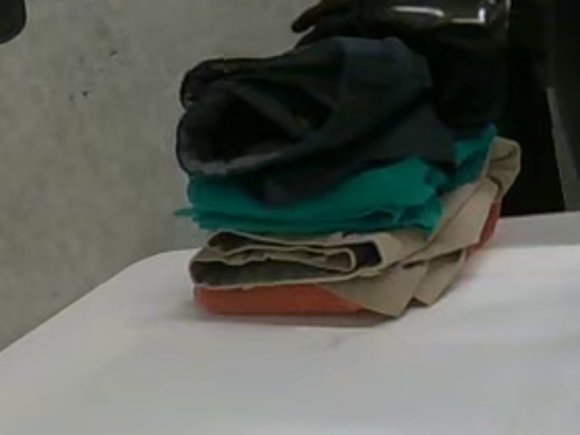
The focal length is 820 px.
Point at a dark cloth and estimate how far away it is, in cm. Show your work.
Pixel: (291, 125)
Opposite edges: (176, 146), (428, 99)
Apparent size = √((428 - 176)² + (146 - 99)²) = 256 px
Physical size ≈ 19.1 cm
Distance from the camera = focal length × physical size / apparent size = 820 × 19.1 / 256 = 61.2 cm
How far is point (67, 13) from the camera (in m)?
0.939
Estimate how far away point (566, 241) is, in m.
0.653
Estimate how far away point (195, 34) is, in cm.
112.9
